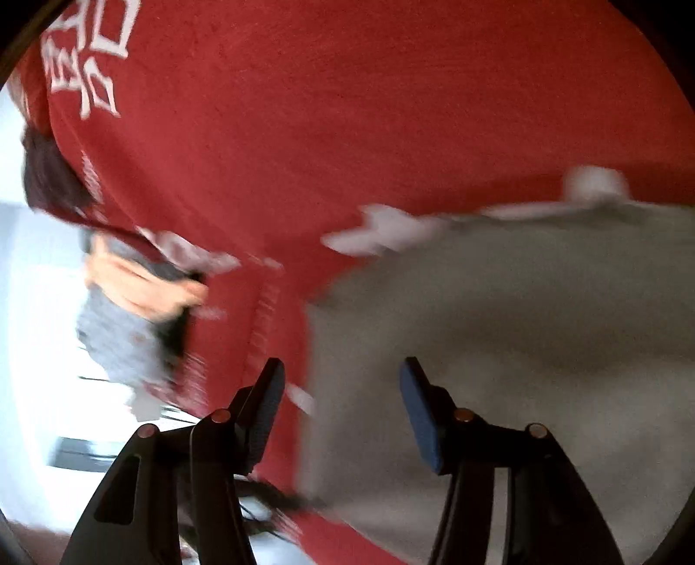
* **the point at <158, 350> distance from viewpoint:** 72.7 centimeters
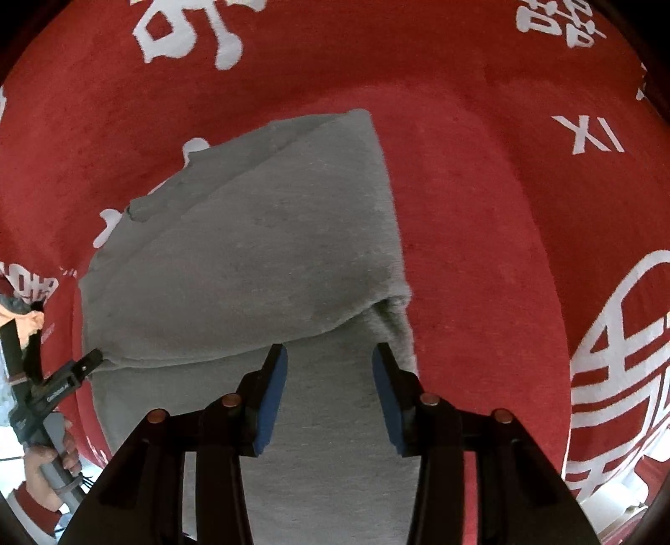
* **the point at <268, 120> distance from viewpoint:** 22.2 centimeters
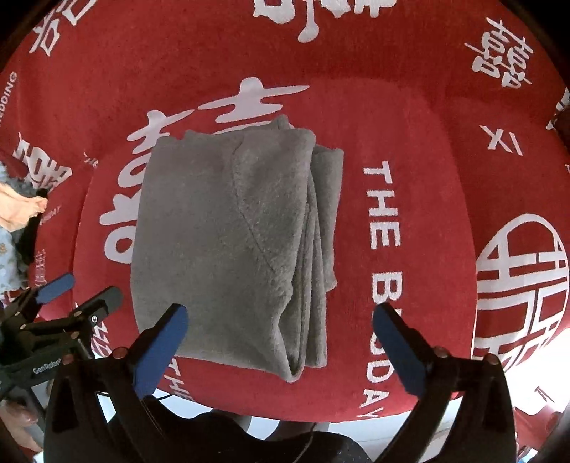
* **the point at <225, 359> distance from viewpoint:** 21.8 centimeters
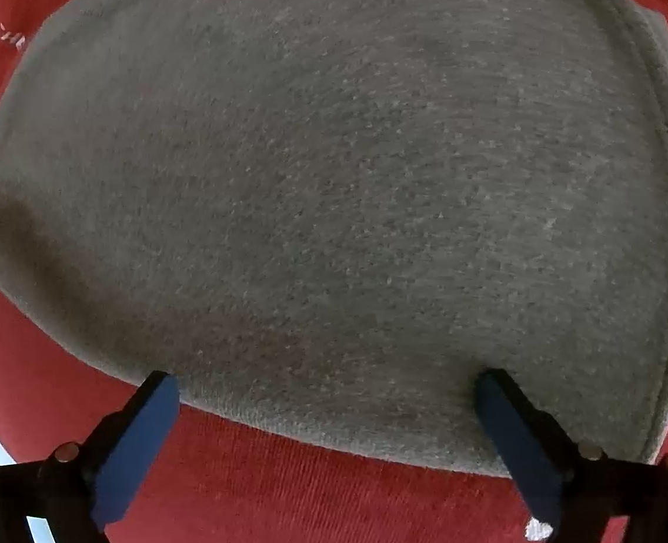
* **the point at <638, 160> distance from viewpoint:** 10.8 centimeters
